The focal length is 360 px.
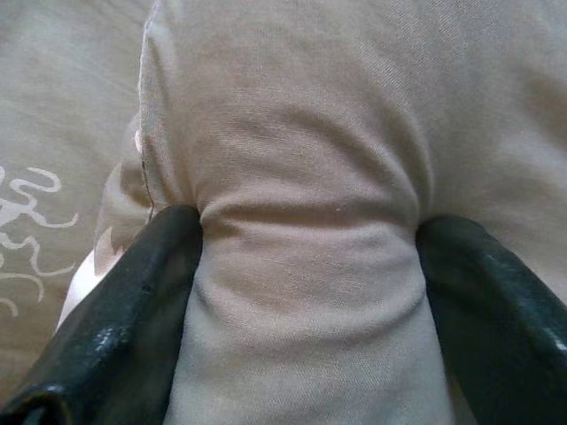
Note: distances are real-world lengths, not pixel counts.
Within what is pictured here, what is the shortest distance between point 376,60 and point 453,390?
0.074 meters

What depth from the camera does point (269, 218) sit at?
7.6 centimetres

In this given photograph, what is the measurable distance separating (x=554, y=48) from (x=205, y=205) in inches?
3.70

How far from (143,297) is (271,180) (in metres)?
0.034

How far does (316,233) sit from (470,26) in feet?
0.193

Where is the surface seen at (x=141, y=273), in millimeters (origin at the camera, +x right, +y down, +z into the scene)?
(-28, 12, 68)

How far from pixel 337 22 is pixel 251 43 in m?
0.019

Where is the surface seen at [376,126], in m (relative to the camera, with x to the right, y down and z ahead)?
(0.019, -0.018, 0.075)

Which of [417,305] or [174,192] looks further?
[174,192]

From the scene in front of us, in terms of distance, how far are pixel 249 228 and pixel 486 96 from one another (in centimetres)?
6.6

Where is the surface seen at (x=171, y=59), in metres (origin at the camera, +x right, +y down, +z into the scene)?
(-0.029, -0.039, 0.089)

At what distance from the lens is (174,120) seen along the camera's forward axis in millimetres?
91

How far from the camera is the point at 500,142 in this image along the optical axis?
0.295 ft

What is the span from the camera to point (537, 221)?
0.096 m

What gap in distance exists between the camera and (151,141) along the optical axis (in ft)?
0.329

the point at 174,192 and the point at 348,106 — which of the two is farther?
the point at 174,192

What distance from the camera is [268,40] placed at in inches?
3.00

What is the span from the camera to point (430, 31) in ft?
0.249

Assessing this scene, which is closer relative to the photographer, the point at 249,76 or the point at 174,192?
the point at 249,76

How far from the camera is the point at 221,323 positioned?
72mm

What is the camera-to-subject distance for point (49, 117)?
121mm
